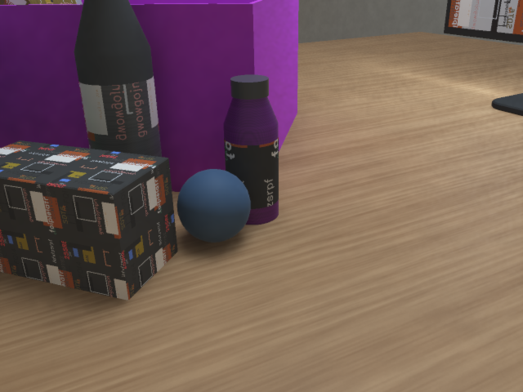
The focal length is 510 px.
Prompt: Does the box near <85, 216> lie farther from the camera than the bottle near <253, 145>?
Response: No.

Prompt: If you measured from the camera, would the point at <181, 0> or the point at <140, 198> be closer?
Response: The point at <140, 198>.

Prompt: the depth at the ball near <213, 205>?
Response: 37.1 centimeters.

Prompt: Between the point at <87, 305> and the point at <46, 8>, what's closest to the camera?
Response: The point at <87, 305>.

